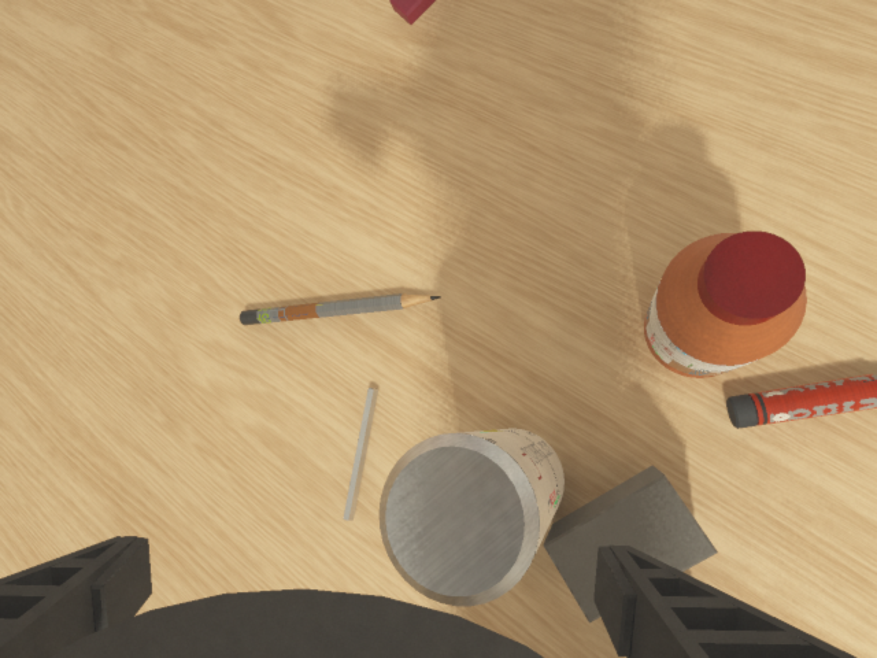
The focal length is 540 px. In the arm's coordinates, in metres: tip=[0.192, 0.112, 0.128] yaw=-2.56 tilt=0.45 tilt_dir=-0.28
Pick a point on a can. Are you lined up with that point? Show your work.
Can: at (469, 512)
Where the gripper would land: (453, 516)
Gap right in the picture: about 0.005 m
Gap up in the picture: about 0.003 m
Picture right, in the arm's axes = (cos(yaw), sin(yaw)) = (cos(-2.56), sin(-2.56)) = (-0.836, -0.549)
Picture up, in the arm's axes = (-sin(yaw), cos(yaw)) = (0.549, -0.836)
Move = gap right * picture right + gap up * picture up = 0.005 * (-0.836, -0.549) + 0.003 * (0.549, -0.836) = (-0.003, -0.005) m
Target = tip + move = (0.192, 0.112) + (-0.003, -0.005) = (0.189, 0.107) m
Length of the move = sqrt((-0.003)^2 + (-0.005)^2) = 0.006 m
Lined up (within 0.02 m)? 0.006 < 0.02, so yes
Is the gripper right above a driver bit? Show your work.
Driver bit: at (361, 454)
Where the gripper would land: (453, 516)
Gap right in the picture: about -0.090 m
Gap up in the picture: about 0.009 m
Picture right, in the arm's axes = (cos(yaw), sin(yaw)) = (cos(-2.56), sin(-2.56)) = (-0.836, -0.549)
Picture up, in the arm's axes = (-sin(yaw), cos(yaw)) = (0.549, -0.836)
Move = gap right * picture right + gap up * picture up = -0.090 * (-0.836, -0.549) + 0.009 * (0.549, -0.836) = (0.080, 0.042) m
Target = tip + move = (0.192, 0.112) + (0.080, 0.042) = (0.272, 0.154) m
Length of the move = sqrt(0.080^2 + 0.042^2) = 0.090 m
Lined up (within 0.02 m)? 0.090 >= 0.02, so no
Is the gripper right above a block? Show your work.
Block: at (626, 522)
Where the gripper would land: (453, 516)
Gap right in the picture: about 0.055 m
Gap up in the picture: about -0.011 m
Picture right, in the arm's axes = (cos(yaw), sin(yaw)) = (cos(-2.56), sin(-2.56)) = (-0.836, -0.549)
Picture up, in the arm's axes = (-sin(yaw), cos(yaw)) = (0.549, -0.836)
Move = gap right * picture right + gap up * picture up = 0.055 * (-0.836, -0.549) + (-0.011) * (0.549, -0.836) = (-0.052, -0.021) m
Target = tip + move = (0.192, 0.112) + (-0.052, -0.021) = (0.140, 0.091) m
Length of the move = sqrt((-0.052)^2 + (-0.021)^2) = 0.056 m
Lined up (within 0.02 m)? 0.056 >= 0.02, so no
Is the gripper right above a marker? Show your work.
Marker: at (803, 402)
Where the gripper would land: (453, 516)
Gap right in the picture: about 0.136 m
Gap up in the picture: about 0.041 m
Picture right, in the arm's axes = (cos(yaw), sin(yaw)) = (cos(-2.56), sin(-2.56)) = (-0.836, -0.549)
Picture up, in the arm's axes = (-sin(yaw), cos(yaw)) = (0.549, -0.836)
Move = gap right * picture right + gap up * picture up = 0.136 * (-0.836, -0.549) + 0.041 * (0.549, -0.836) = (-0.091, -0.109) m
Target = tip + move = (0.192, 0.112) + (-0.091, -0.109) = (0.101, 0.003) m
Length of the move = sqrt((-0.091)^2 + (-0.109)^2) = 0.142 m
Lined up (within 0.02 m)? 0.142 >= 0.02, so no
